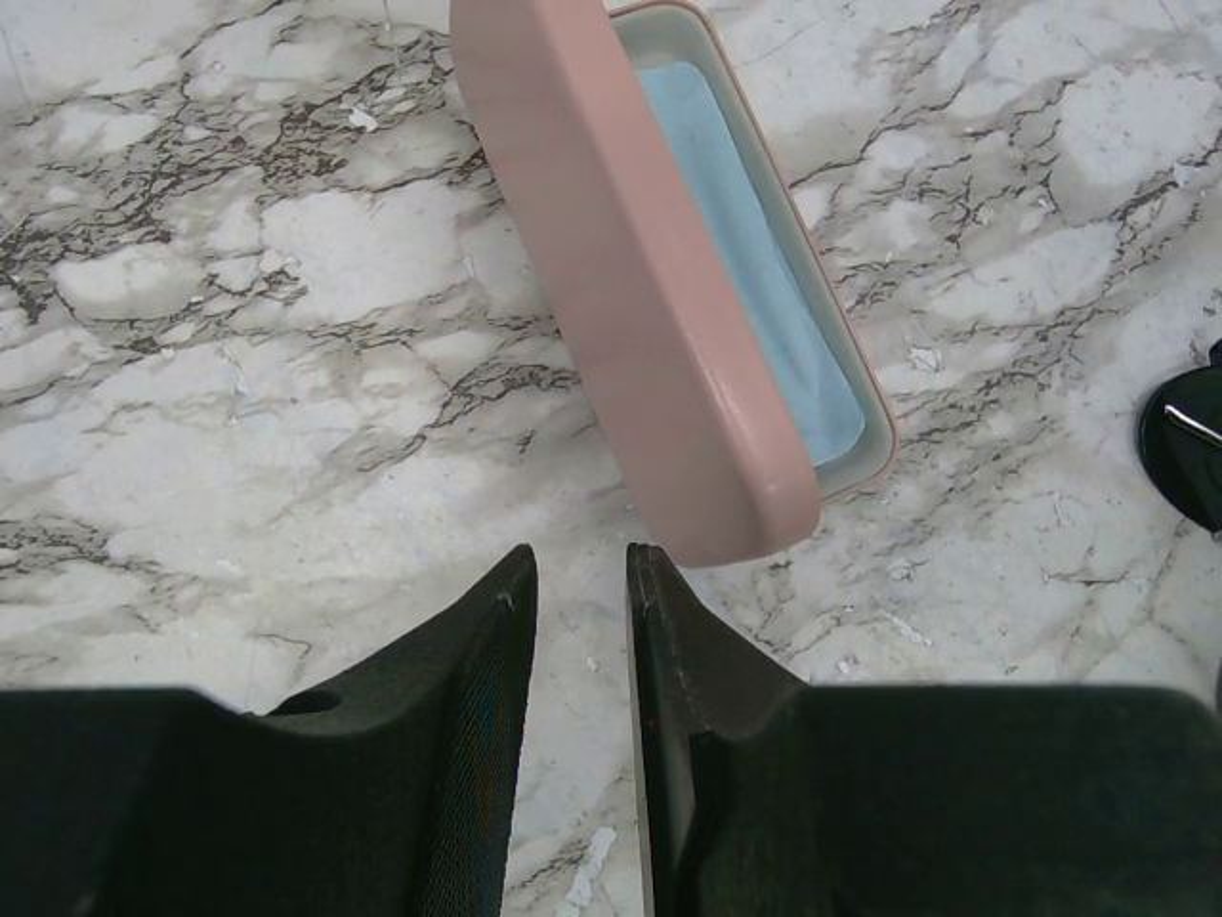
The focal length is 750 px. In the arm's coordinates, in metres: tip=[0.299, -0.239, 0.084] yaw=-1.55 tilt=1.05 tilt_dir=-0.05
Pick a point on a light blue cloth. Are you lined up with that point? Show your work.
Light blue cloth: at (829, 419)
Where the gripper would land if lowered vertically: (564, 572)
Offset right in the image ≈ 0.081 m
Offset up in the image ≈ 0.046 m
Image right, in the arm's axes = (cos(yaw), sin(yaw)) = (cos(-1.55), sin(-1.55)) = (0.021, -1.000)
Image up, in the arm's axes = (-sin(yaw), cos(yaw)) = (1.000, 0.021)
Move = offset right × image right + offset up × image up = 0.081 × (0.021, -1.000) + 0.046 × (1.000, 0.021) = (0.048, -0.080) m
Target = tip + move = (0.299, -0.239) + (0.048, -0.080) = (0.347, -0.319) m
Length of the move = √(0.048² + (-0.080)²) = 0.093 m
Lined up (within 0.02 m)? 0.093 ≥ 0.02, so no
